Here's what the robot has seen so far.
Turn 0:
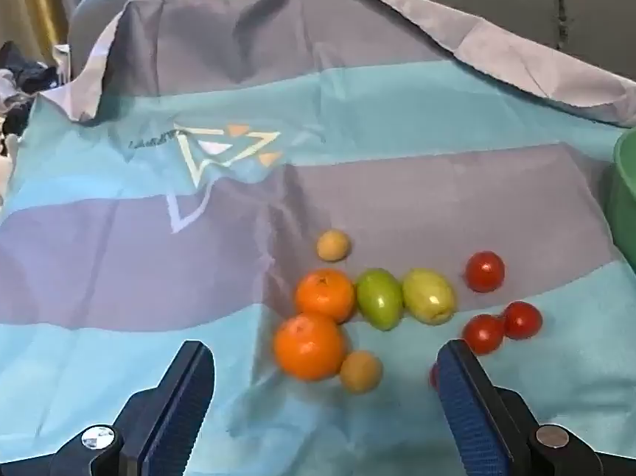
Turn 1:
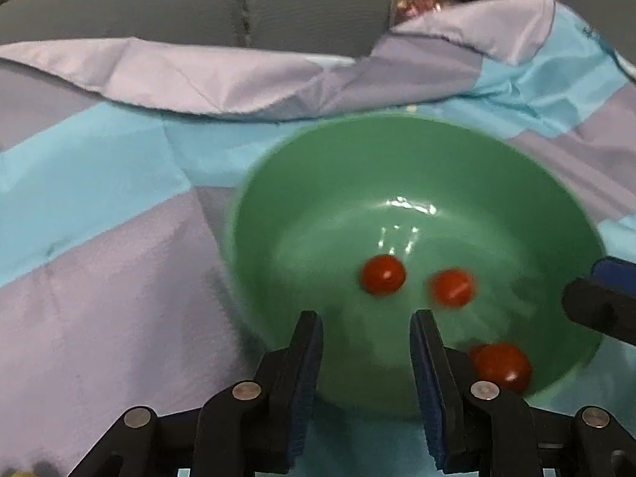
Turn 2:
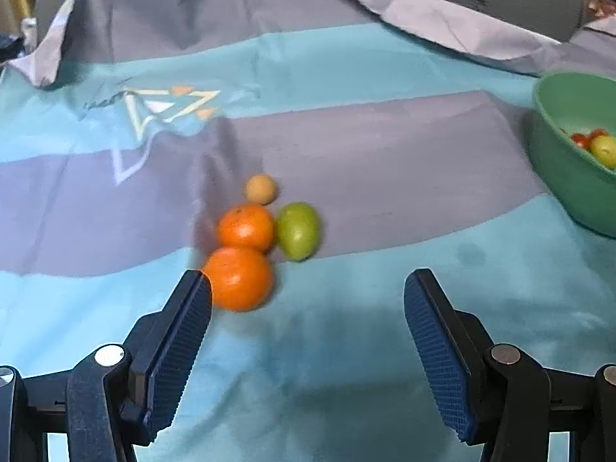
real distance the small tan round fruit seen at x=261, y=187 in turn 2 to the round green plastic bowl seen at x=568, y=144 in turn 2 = 252 mm.
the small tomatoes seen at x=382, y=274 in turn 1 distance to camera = 231 mm.
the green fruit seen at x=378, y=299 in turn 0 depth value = 314 mm.
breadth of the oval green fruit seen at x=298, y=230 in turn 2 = 34 mm.
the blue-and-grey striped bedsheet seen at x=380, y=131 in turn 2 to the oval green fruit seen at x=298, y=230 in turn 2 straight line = 152 mm.
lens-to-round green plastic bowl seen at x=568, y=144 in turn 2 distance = 266 mm.
